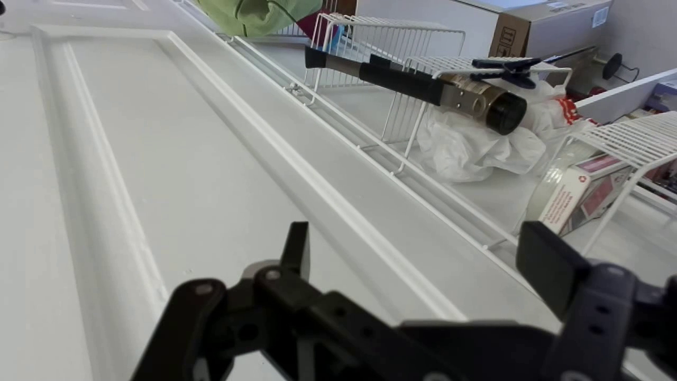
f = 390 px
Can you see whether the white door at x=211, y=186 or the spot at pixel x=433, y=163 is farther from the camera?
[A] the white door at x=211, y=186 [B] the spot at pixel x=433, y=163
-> B
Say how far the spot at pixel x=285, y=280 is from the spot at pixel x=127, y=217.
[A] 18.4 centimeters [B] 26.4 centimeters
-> B
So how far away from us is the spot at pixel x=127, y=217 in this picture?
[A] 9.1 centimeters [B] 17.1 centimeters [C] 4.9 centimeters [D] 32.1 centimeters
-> D
